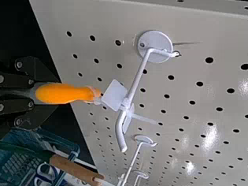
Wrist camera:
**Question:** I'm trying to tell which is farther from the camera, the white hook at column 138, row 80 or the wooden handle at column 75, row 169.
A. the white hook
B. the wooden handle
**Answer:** B

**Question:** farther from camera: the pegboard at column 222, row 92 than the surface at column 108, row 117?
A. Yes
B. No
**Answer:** B

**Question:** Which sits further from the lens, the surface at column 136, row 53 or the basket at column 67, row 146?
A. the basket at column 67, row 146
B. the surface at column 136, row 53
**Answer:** A

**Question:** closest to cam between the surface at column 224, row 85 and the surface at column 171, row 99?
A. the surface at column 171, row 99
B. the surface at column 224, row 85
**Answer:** B

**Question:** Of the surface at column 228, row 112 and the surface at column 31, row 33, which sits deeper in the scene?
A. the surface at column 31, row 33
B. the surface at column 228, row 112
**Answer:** A

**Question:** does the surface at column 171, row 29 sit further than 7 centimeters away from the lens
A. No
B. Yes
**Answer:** B

